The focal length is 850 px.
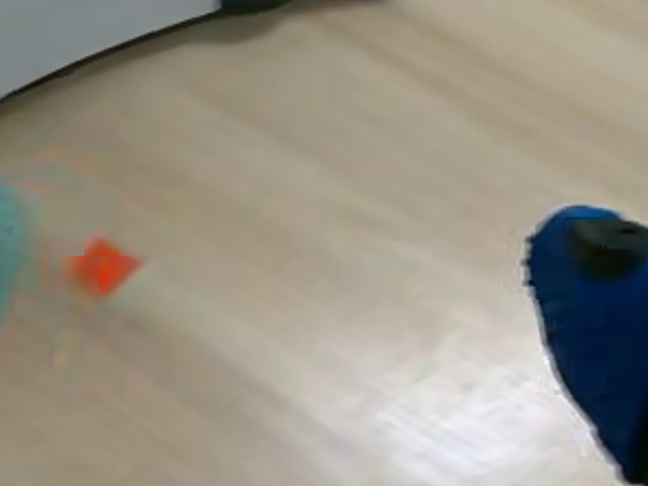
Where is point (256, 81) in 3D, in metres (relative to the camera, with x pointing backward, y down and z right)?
(-0.367, -0.070, -0.029)

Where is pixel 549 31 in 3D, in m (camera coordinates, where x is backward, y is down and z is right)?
(-0.411, -0.104, 0.111)

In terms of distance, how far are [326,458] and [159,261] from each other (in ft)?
0.313

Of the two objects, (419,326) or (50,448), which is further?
(419,326)

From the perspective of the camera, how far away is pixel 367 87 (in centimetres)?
37.6

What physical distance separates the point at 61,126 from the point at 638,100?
0.860 feet

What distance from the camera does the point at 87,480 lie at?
28.0cm

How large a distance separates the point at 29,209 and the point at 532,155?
21.1 centimetres

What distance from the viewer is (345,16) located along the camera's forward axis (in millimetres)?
394

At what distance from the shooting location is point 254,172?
34.6cm

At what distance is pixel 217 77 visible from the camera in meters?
0.365

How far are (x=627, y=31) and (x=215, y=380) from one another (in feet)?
0.893

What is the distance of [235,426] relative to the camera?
0.971 feet

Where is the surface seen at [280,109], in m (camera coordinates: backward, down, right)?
(-0.362, -0.057, -0.018)

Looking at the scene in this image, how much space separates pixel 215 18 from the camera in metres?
0.378

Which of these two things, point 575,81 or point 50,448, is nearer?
point 50,448

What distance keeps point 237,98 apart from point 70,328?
12.1cm

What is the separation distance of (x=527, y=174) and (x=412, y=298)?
8.3 cm

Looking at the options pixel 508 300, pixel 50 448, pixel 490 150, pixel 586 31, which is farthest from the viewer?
pixel 586 31

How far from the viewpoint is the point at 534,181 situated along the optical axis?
366 millimetres

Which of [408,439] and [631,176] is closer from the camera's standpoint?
[408,439]

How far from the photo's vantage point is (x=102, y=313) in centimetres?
30.7

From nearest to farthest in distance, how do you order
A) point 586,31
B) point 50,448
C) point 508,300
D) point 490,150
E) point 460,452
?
point 50,448, point 460,452, point 508,300, point 490,150, point 586,31
